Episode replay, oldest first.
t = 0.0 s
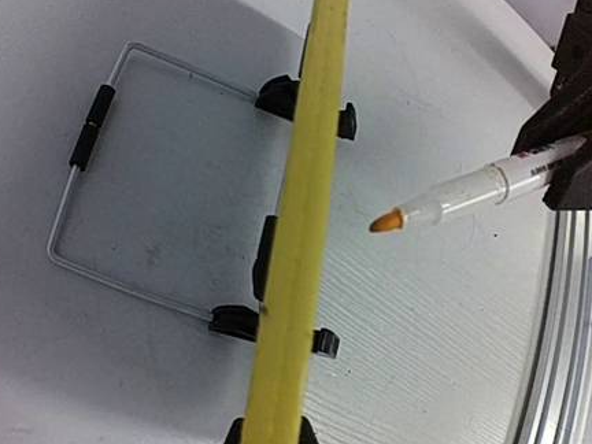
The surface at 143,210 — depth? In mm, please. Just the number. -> 260
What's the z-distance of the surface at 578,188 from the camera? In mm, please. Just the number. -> 111
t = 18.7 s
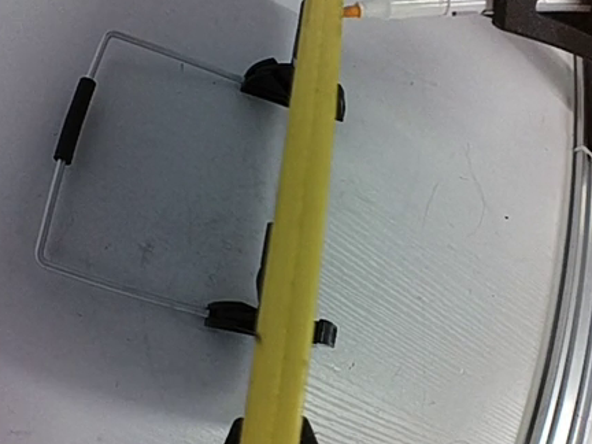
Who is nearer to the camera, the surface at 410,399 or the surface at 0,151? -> surface at 0,151
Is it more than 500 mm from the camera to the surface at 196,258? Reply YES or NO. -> NO
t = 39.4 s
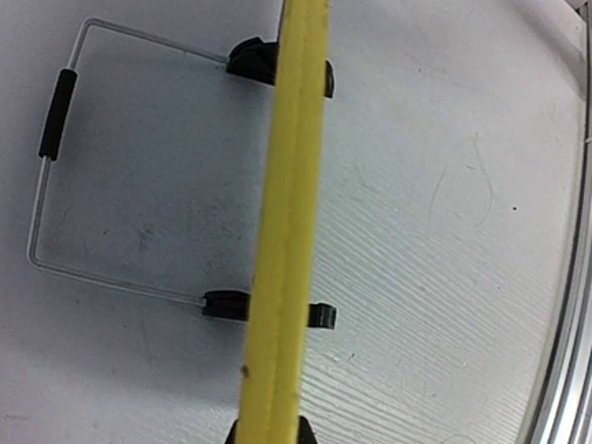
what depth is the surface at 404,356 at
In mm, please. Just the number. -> 292
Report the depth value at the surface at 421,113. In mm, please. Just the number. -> 357
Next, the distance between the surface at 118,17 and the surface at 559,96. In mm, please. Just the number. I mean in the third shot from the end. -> 288
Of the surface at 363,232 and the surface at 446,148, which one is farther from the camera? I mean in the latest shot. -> surface at 446,148
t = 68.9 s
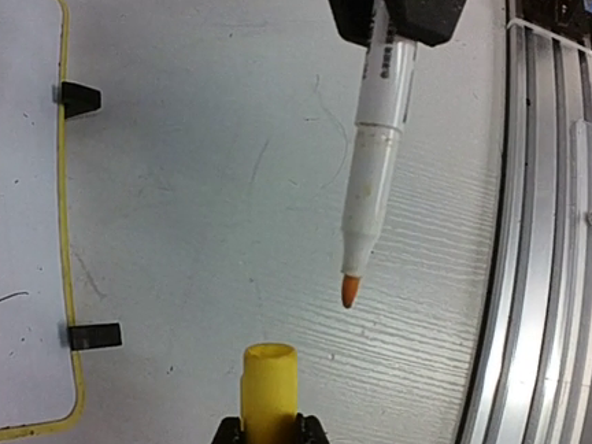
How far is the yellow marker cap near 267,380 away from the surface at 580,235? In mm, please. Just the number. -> 302
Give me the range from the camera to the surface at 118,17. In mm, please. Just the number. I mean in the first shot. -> 290
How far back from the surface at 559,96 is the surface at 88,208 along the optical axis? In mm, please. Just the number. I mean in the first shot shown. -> 130
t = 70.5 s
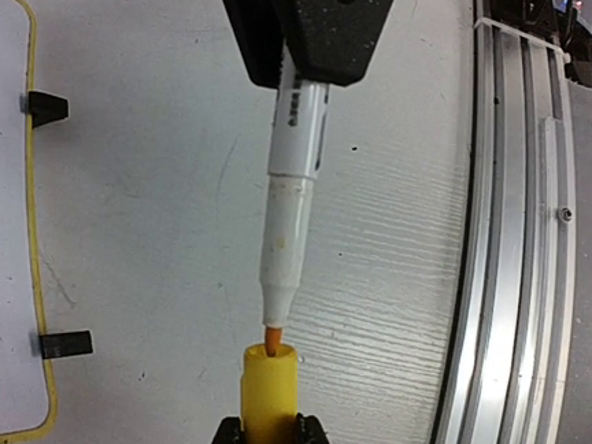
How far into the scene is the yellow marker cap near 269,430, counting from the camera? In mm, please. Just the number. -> 87
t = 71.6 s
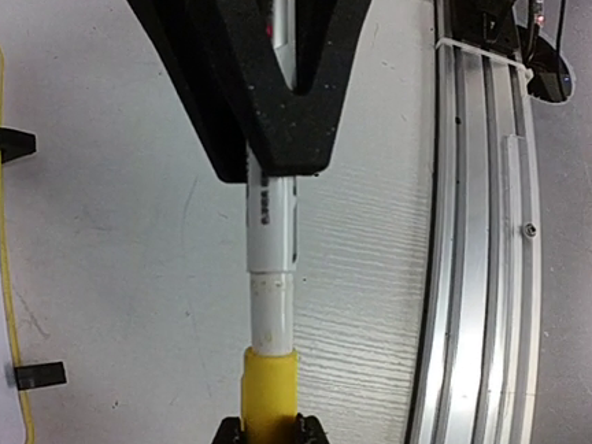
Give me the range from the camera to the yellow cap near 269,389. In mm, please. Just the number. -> 88
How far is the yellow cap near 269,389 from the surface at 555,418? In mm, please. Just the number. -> 299
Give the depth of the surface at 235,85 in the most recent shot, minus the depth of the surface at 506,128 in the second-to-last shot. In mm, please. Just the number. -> -255
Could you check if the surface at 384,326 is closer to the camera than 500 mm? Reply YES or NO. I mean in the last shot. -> YES
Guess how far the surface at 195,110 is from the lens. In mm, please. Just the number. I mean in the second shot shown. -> 287
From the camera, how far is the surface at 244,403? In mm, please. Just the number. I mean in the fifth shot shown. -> 89
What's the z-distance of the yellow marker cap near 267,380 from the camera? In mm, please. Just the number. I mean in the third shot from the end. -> 88
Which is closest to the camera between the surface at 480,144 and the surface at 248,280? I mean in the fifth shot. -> surface at 248,280
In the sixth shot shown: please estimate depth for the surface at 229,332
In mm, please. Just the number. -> 281
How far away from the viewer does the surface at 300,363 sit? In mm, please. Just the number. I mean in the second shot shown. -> 58
